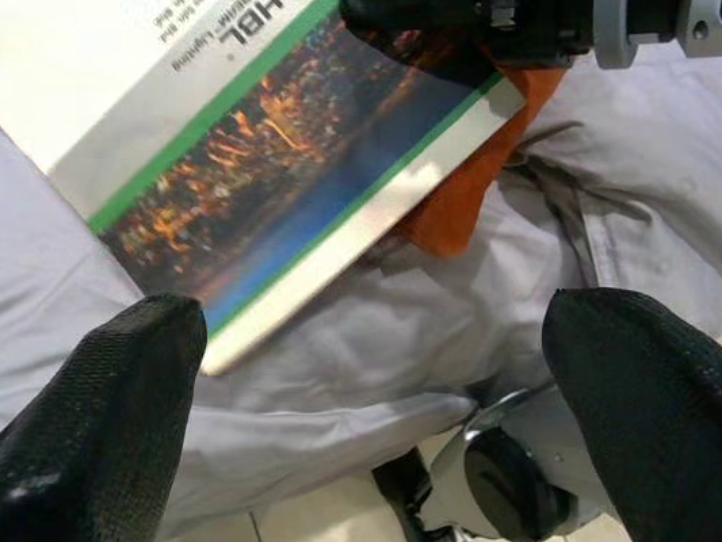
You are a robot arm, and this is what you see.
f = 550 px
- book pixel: x=174, y=118
